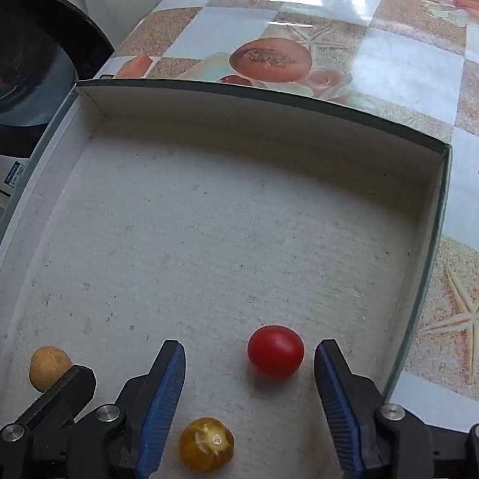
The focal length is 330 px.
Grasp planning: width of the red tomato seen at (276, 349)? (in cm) About 2.2 centimeters.
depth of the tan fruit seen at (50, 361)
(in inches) It's 5.4 inches away.
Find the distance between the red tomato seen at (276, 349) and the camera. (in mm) Its depth is about 119 millimeters.
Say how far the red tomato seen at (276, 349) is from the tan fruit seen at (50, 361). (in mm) That's roughly 111 millimeters.
